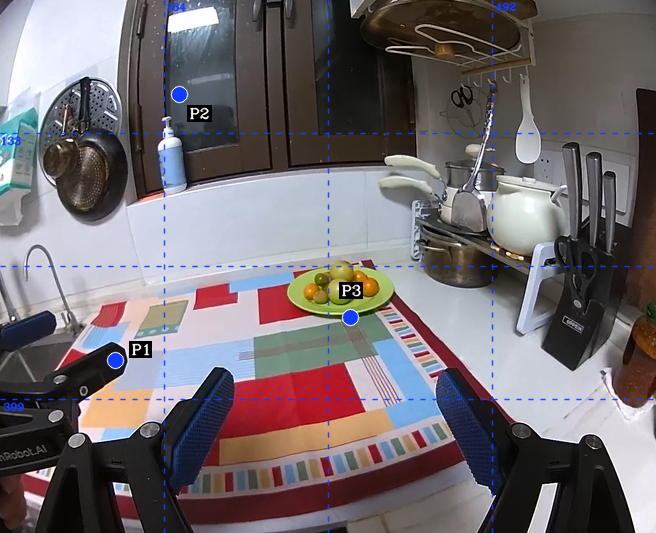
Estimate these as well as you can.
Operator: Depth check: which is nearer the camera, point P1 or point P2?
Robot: Point P1
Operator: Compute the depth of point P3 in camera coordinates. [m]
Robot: 0.527 meters
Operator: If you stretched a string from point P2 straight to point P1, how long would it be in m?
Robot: 0.715 meters
